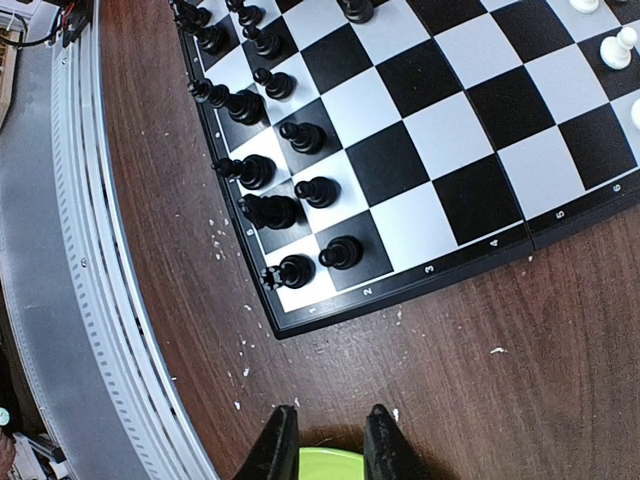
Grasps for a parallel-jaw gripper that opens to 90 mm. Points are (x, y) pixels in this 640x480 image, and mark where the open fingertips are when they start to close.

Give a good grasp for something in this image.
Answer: [[272, 245], [279, 179]]

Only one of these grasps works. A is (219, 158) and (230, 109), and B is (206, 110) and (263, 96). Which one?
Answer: B

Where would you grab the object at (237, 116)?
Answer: [[199, 128], [273, 76]]

